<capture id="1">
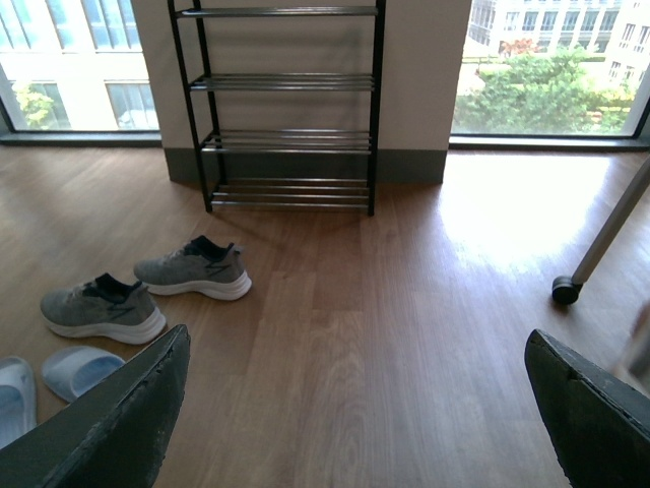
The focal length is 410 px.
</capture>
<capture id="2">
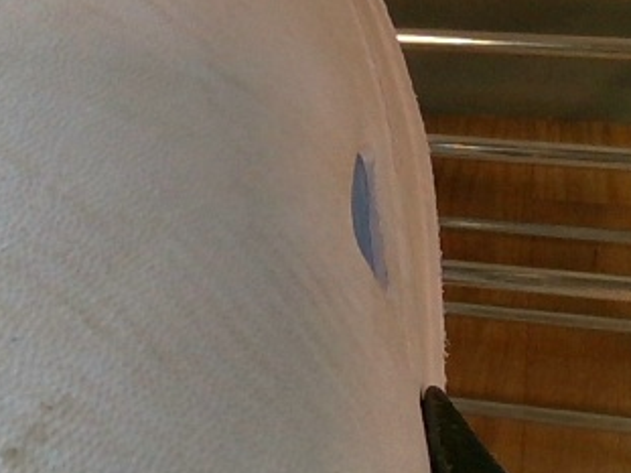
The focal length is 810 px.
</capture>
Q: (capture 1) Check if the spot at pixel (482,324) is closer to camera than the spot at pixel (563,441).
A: No
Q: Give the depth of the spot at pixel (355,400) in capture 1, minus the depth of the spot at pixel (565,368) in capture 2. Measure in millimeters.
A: 92
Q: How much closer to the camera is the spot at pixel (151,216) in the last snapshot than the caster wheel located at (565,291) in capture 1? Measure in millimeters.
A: 782
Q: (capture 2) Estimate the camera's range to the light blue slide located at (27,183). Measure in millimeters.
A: 62
